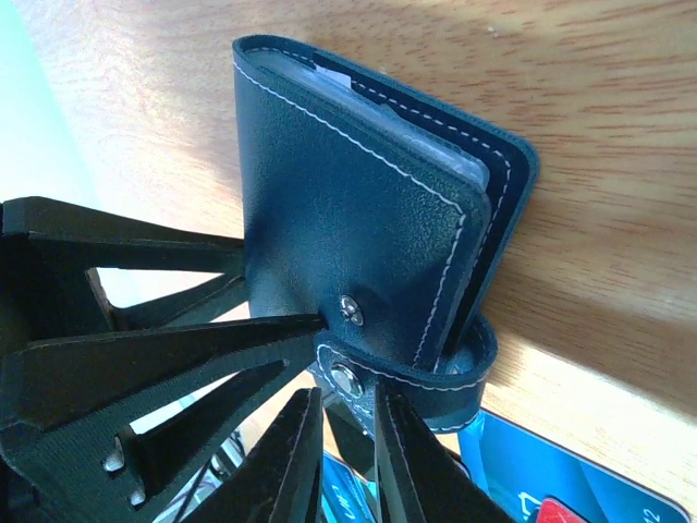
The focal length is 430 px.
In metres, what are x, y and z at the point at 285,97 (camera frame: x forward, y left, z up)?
(0.085, 0.012, 0.032)

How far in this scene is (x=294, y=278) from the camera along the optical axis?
12.2 centimetres

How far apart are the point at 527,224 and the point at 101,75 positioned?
11.26 inches

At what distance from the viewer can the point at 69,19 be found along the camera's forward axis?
271 millimetres

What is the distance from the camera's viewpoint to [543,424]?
0.096 meters

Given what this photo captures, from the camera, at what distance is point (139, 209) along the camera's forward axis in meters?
0.339

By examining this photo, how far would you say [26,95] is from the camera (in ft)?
1.586

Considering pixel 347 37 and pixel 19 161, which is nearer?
pixel 347 37

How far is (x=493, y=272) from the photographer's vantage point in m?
0.087

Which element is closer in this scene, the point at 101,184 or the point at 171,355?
the point at 171,355

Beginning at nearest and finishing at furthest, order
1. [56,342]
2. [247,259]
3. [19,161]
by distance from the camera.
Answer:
[56,342] < [247,259] < [19,161]

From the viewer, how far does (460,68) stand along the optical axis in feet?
0.249

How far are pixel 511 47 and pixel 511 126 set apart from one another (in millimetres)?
13

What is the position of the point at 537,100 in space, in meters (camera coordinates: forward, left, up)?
(0.068, -0.031, 0.025)

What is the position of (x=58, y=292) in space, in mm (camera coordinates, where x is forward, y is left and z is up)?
(124, 84, -10)

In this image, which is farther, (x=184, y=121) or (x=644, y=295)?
(x=184, y=121)

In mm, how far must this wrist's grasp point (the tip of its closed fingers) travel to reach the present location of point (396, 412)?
20

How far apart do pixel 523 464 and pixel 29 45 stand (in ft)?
1.983

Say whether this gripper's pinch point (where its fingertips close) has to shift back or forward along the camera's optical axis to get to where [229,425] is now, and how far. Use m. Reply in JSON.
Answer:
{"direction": "forward", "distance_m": 0.028}

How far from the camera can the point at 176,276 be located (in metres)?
0.336

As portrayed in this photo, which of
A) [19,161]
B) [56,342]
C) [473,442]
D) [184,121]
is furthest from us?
[19,161]

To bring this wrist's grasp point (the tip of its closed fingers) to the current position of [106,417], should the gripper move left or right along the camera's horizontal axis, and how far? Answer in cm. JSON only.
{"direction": "left", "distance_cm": 4.8}

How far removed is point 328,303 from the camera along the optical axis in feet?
0.372

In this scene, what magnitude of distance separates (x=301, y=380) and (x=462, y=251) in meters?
0.157

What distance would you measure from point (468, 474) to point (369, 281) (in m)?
0.074

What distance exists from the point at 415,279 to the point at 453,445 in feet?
0.236

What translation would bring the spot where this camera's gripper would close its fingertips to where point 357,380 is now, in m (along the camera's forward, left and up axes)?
(0.001, -0.002, 0.006)
